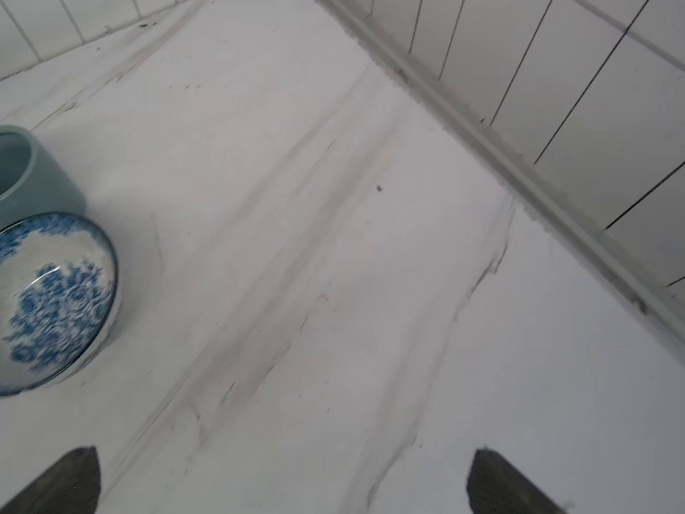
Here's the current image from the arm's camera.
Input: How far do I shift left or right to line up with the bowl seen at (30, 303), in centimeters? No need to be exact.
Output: About 21 cm to the left.
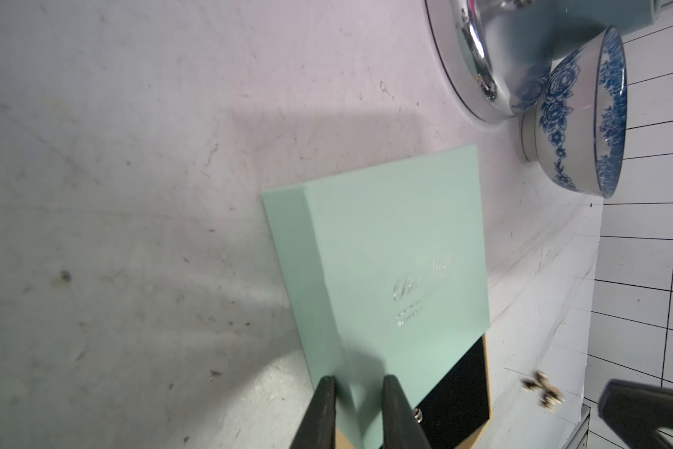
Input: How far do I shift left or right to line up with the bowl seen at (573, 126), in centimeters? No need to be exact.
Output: About 16 cm to the right.
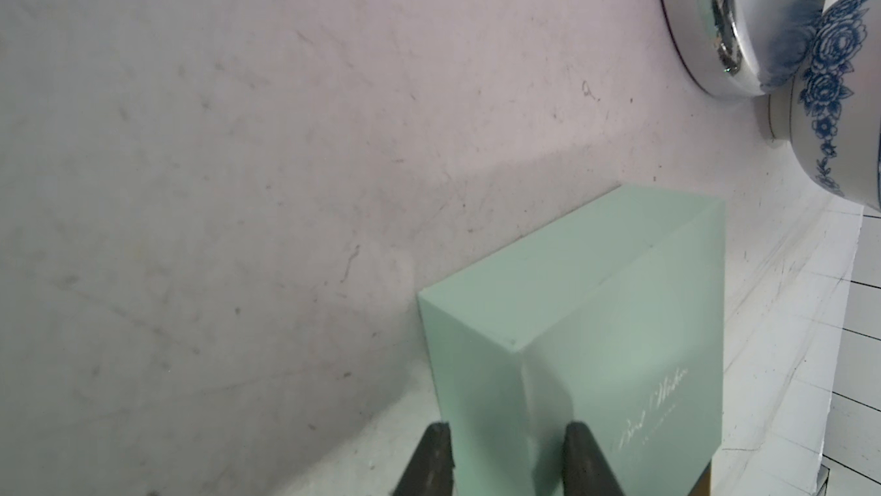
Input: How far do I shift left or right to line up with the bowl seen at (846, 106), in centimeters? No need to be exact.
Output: About 17 cm to the right.
